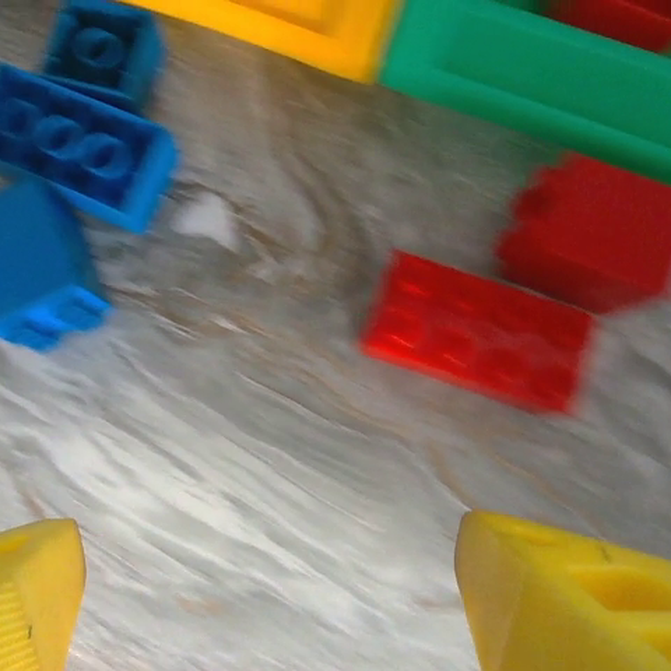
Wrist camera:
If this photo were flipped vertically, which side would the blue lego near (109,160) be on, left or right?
left
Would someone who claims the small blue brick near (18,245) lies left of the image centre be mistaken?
no
